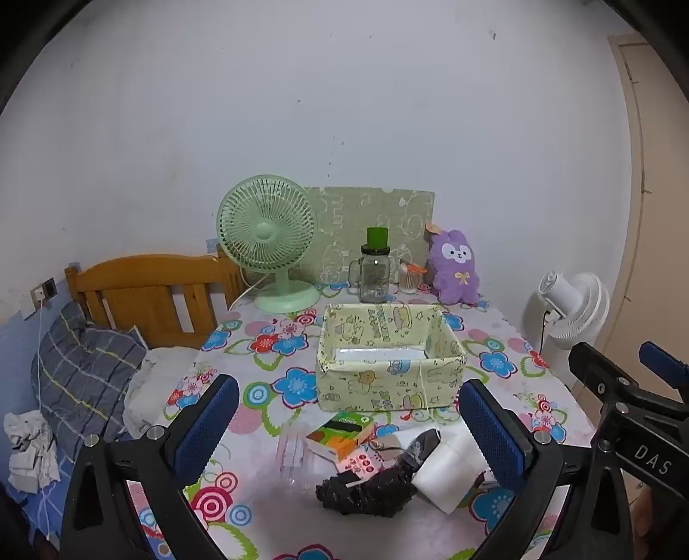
| camera-to-surface at 364,414 distance | 35.2 centimetres |
| distant one of the surface at 380,254, the surface at 526,283 | the surface at 526,283 |
| camera range to the surface at 430,294 | 71.9 centimetres |
